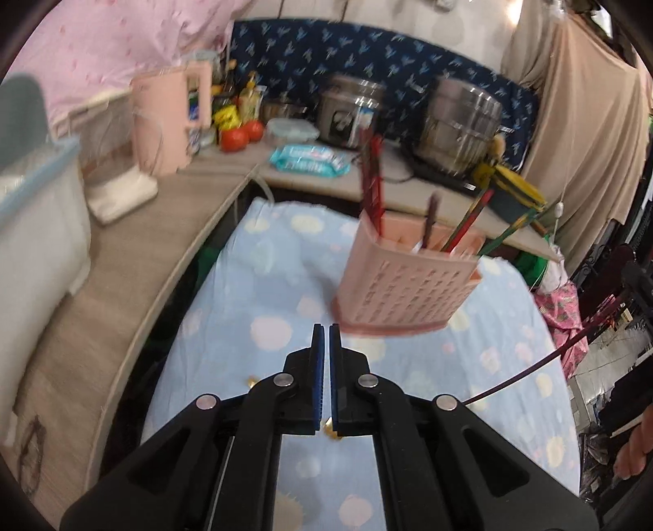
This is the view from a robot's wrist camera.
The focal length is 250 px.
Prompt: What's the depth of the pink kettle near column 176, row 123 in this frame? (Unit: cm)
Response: approximately 39.2 cm

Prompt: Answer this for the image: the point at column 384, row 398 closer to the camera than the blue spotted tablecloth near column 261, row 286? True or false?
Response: true

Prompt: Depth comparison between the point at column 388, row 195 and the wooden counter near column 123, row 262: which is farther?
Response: the point at column 388, row 195

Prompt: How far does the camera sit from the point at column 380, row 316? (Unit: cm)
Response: approximately 29.4 cm

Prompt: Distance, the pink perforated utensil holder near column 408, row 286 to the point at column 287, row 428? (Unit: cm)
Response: approximately 22.3 cm

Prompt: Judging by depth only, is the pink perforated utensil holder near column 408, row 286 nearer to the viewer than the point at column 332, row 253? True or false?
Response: true

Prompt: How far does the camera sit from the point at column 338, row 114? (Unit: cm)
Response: approximately 69.7 cm

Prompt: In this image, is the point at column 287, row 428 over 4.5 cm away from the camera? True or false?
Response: true

